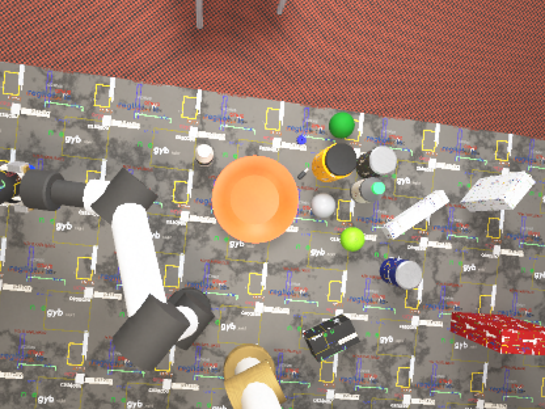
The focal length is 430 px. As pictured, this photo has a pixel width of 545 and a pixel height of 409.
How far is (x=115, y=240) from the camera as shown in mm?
799

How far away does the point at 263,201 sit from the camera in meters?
1.170

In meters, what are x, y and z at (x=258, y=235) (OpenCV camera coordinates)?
(-0.037, 0.083, 1.151)

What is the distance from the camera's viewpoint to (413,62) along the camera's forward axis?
2186 mm

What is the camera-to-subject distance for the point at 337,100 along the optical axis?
2118 millimetres

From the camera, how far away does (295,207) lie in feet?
3.817

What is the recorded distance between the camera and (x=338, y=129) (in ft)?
3.781

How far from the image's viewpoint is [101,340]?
3.576 ft

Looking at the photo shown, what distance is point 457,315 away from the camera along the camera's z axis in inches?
47.62

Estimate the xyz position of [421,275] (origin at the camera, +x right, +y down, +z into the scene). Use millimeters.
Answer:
(381, 184, 1115)

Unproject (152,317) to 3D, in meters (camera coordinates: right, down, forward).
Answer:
(-0.198, 0.188, 0.698)

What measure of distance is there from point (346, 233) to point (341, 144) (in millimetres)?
239

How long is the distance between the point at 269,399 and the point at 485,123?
1901 millimetres

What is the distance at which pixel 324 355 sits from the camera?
1.103 m

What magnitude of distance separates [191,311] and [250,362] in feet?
0.788
